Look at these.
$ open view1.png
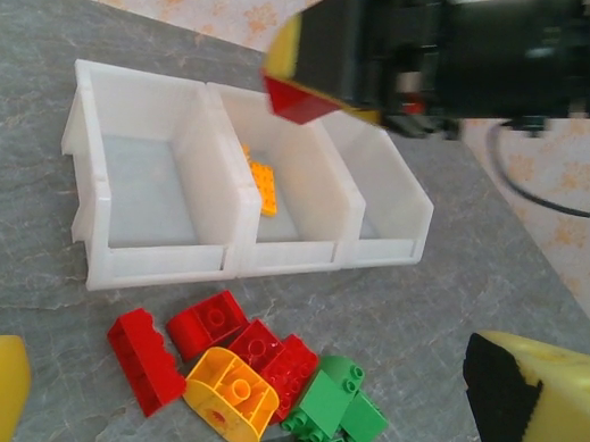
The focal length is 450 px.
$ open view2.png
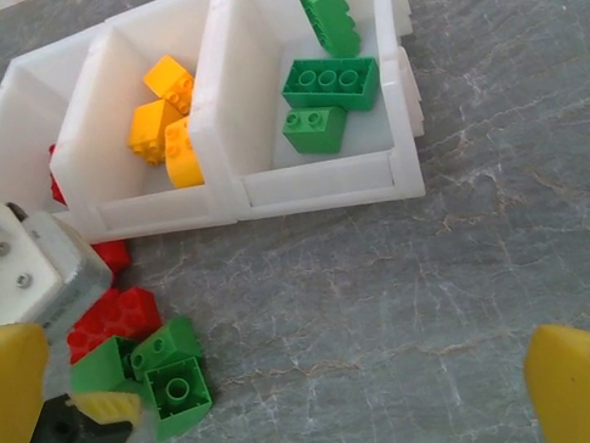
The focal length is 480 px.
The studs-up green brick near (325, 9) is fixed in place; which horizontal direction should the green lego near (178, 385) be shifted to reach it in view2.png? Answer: right
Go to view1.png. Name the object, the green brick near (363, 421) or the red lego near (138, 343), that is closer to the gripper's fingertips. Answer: the red lego
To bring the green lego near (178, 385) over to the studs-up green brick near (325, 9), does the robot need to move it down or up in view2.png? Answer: up
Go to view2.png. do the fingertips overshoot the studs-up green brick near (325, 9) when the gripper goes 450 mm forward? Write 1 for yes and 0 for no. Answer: 1
